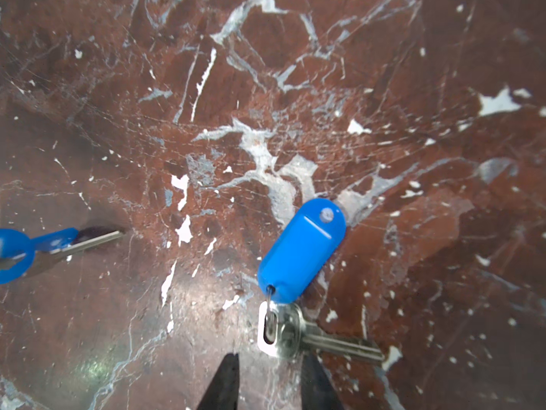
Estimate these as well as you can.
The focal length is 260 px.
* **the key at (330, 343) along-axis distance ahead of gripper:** 0.6 inches
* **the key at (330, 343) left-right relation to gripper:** Right
